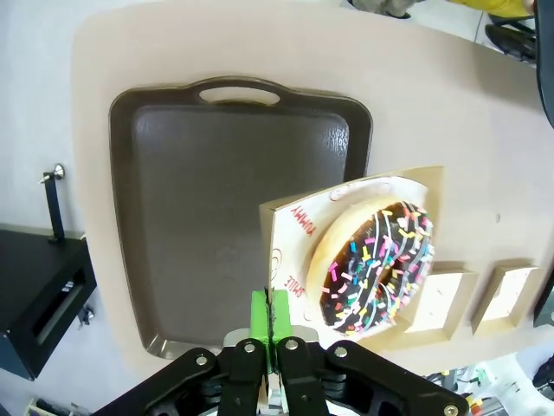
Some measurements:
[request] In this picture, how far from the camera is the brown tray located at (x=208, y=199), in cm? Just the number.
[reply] 36.8
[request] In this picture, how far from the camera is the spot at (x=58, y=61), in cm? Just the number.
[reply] 97.1
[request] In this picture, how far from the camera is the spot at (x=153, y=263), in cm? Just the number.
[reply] 39.9
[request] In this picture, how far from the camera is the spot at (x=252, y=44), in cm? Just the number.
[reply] 30.6
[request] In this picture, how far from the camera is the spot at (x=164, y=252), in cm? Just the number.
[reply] 39.3
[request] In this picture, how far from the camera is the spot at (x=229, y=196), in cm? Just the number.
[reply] 36.7
